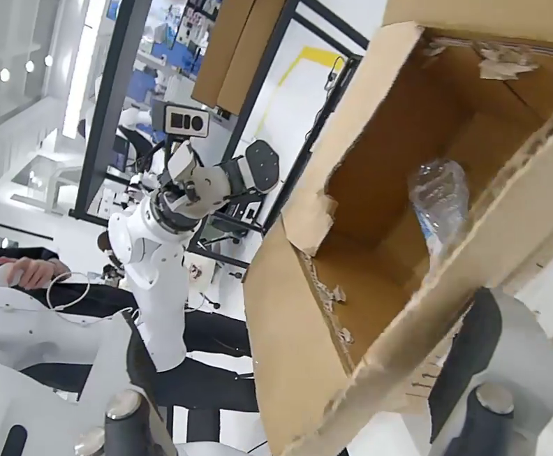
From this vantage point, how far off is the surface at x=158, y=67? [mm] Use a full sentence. From the lens, the surface at x=158, y=67 is about 3835 mm away.
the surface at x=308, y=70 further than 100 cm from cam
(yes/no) yes
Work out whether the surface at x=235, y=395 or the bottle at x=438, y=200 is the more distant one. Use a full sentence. Comparing the surface at x=235, y=395 with the bottle at x=438, y=200, the object at greater depth is the surface at x=235, y=395.
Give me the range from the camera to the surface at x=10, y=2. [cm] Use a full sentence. The surface at x=10, y=2 sits 442 cm from the camera.
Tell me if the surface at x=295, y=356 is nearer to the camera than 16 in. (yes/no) yes
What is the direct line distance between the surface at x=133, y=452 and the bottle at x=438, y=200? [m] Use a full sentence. The estimated distance from the bottle at x=438, y=200 to the surface at x=133, y=452 is 0.36 m.
